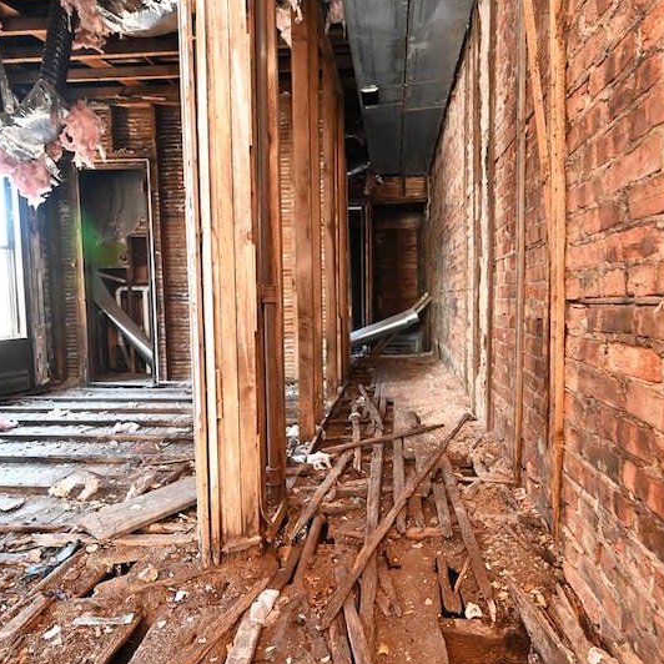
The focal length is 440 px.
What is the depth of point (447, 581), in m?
1.574
